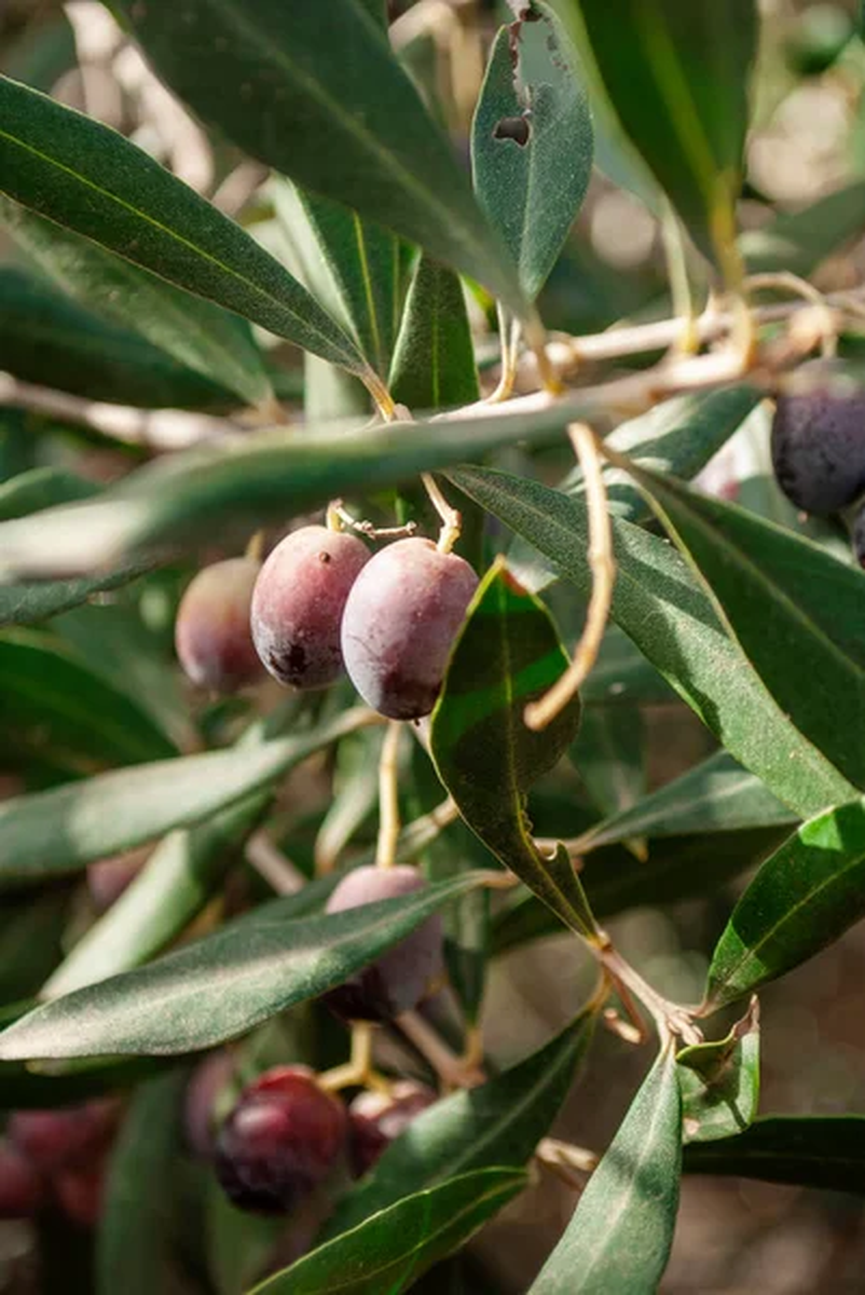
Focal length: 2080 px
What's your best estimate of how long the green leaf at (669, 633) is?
about 56mm

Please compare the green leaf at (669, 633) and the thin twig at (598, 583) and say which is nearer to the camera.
the thin twig

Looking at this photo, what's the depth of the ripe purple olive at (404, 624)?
about 222mm

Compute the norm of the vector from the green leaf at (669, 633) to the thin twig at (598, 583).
about 34mm

